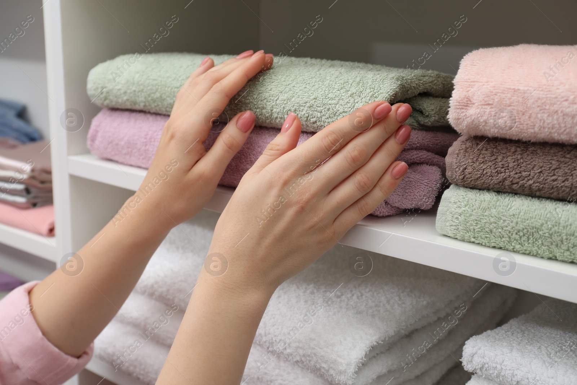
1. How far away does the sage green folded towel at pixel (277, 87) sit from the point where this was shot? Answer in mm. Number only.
530
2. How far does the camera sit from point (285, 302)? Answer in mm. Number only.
582
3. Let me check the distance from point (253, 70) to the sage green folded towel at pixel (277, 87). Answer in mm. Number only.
28
